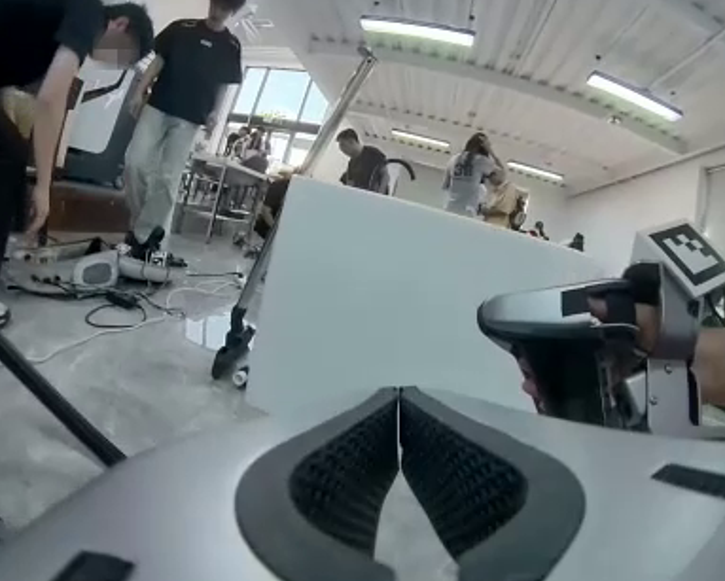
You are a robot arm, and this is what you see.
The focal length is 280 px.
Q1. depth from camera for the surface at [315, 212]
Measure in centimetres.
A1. 59.2

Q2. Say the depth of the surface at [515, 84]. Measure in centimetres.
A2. 267.8

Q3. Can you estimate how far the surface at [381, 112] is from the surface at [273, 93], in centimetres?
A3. 203.3

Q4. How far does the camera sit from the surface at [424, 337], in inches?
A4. 23.5

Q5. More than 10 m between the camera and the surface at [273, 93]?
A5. Nope

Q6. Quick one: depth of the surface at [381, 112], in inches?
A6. 173.8

